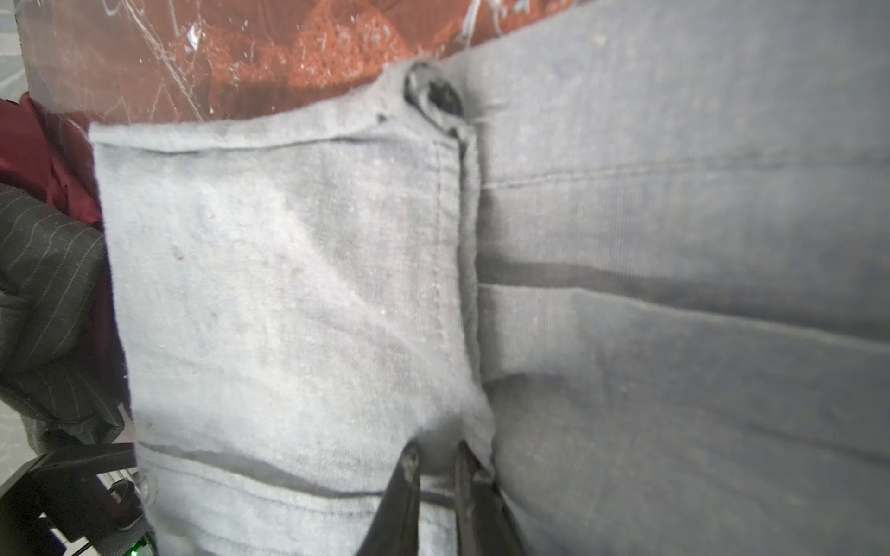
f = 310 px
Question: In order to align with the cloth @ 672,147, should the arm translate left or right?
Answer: Right.

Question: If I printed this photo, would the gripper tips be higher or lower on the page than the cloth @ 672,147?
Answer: Lower.

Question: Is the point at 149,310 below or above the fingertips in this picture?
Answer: Above.

